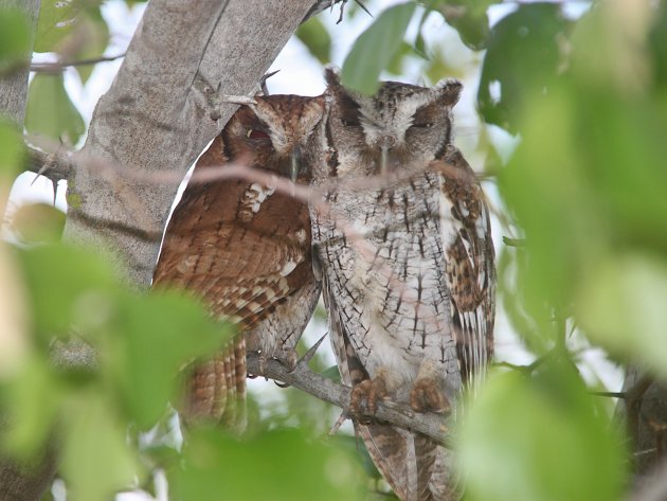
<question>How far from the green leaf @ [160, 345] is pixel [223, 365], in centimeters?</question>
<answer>40.0 cm</answer>
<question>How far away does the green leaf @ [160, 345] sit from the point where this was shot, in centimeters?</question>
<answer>41.6 cm</answer>
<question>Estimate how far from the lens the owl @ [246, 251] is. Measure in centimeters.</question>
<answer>83.8 cm</answer>
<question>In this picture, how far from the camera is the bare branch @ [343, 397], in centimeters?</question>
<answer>78.7 cm</answer>
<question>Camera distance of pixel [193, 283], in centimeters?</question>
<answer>80.4 cm</answer>
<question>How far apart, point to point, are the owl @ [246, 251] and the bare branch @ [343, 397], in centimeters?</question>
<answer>11.7 cm</answer>
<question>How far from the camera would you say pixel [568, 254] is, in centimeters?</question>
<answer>39.8 cm</answer>
